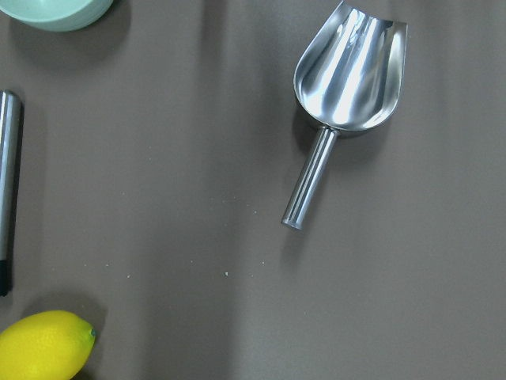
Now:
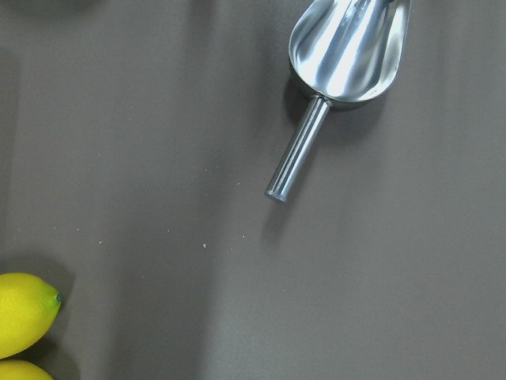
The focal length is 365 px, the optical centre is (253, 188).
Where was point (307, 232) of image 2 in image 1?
[324, 255]
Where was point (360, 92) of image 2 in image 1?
[365, 118]
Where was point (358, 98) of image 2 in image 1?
[363, 125]
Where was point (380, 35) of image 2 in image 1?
[380, 62]
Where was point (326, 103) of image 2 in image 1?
[332, 133]
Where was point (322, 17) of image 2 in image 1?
[325, 49]
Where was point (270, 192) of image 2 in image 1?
[286, 221]
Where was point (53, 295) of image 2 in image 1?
[88, 330]
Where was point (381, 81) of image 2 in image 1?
[384, 106]
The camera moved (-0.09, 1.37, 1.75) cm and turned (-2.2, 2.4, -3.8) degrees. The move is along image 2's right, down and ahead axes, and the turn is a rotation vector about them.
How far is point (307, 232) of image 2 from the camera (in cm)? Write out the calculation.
In image 1: (324, 255)
Lens distortion: small
With the camera's turn undone = (324, 255) rotated by (2.2, -2.4, 3.8) degrees = (304, 244)
Parallax in y = 244 − 232 = 12 px
Pixels from centre = 244 − 188 = 56 px
Depth = (focal length × move down − pixels from centre × move ahead) ÷ parallax = (365 × 1.37 − 56 × 1.75) ÷ 12 = (500.05 − 98) ÷ 12 = 402.05 ÷ 12 = 33.5 cm
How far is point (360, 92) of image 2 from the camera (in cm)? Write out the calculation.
In image 1: (365, 118)
Lens distortion: small
With the camera's turn undone = (365, 118) rotated by (2.2, -2.4, 3.8) degrees = (354, 111)
Parallax in y = 111 − 92 = 19 px
Pixels from centre = 111 − 188 = -77 px
Depth = (focal length × move down − pixels from centre × move ahead) ÷ parallax = (365 × 1.37 − (-77) × 1.75) ÷ 19 = (500.05 − (-134.75)) ÷ 19 = 634.8 ÷ 19 = 33.4 cm
